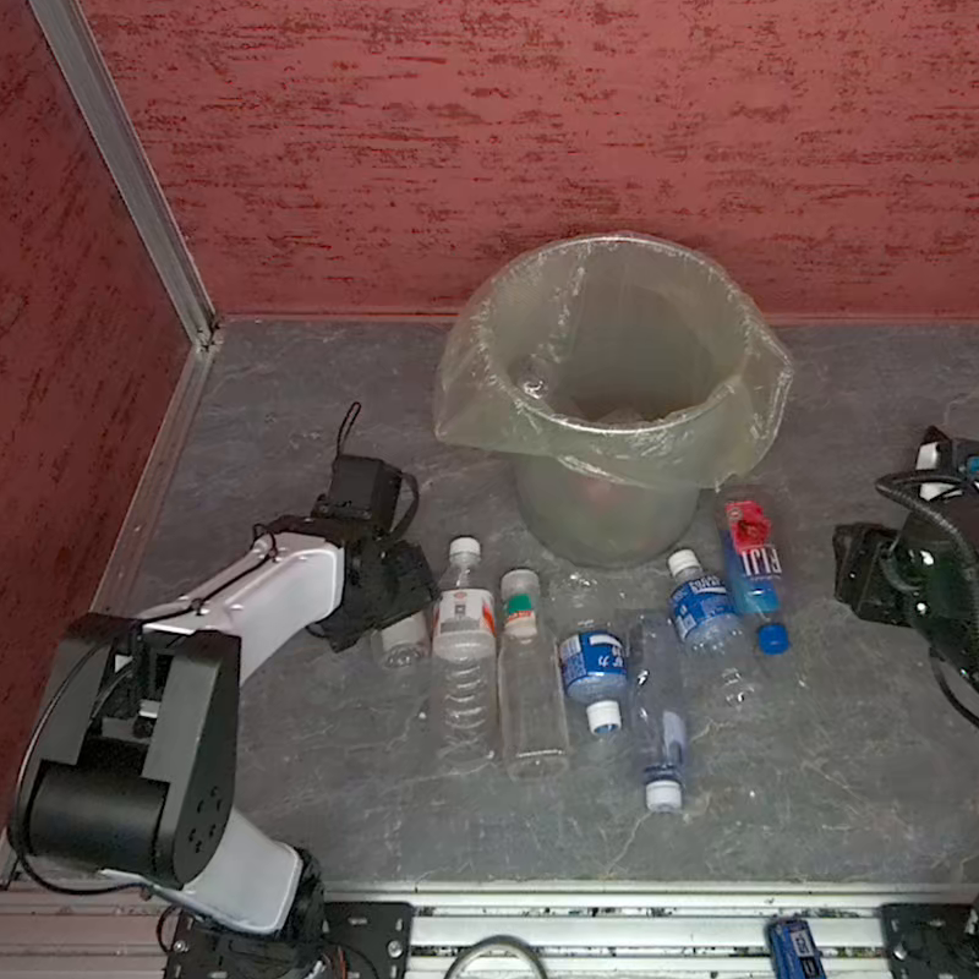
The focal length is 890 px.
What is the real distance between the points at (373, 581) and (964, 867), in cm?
59.3
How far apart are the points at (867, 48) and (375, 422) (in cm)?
72.3
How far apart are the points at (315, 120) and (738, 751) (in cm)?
83.1
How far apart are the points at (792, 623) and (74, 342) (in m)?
0.845
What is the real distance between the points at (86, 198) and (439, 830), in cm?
78.6
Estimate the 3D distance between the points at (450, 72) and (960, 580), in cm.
75.0
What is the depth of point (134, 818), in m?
0.448
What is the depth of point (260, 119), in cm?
102.7
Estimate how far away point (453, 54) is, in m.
0.958
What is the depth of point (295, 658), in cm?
93.2
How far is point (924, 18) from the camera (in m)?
0.923
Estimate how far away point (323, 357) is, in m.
1.211
